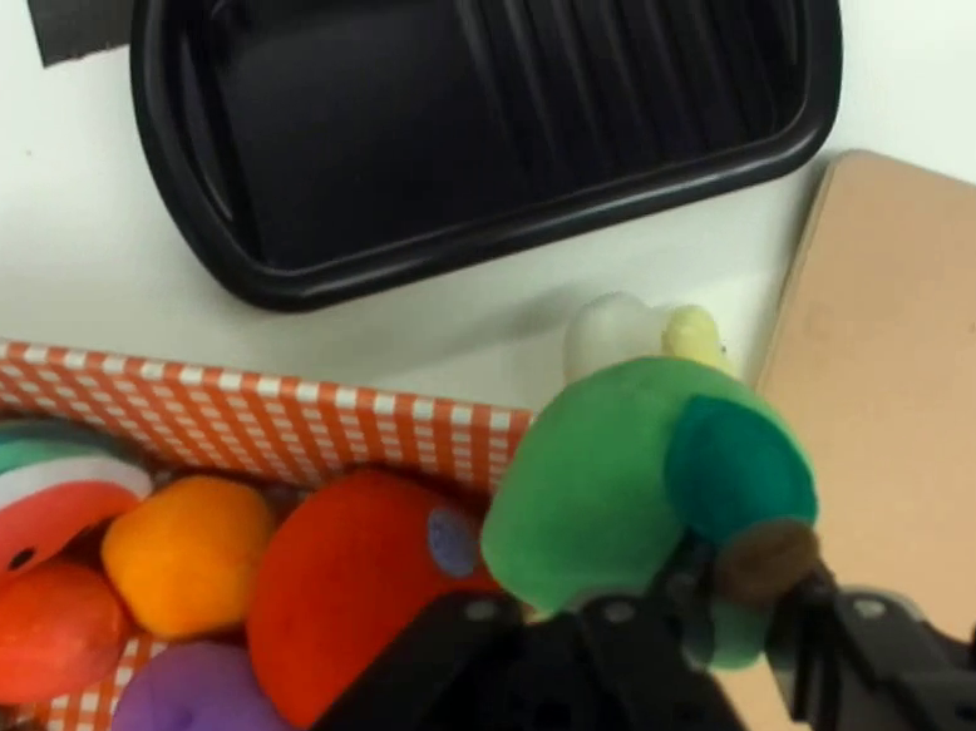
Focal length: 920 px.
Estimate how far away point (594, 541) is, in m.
0.16
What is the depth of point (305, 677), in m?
0.26
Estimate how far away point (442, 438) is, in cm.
25.3
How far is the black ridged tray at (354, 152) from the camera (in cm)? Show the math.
True size ≈ 23.7 cm
Edges: (144, 156), (813, 156)
Apparent size = 813 - 144 = 669 px
Depth = focal length · true size / apparent size = 920 · 23.7 / 669 = 32.6 cm
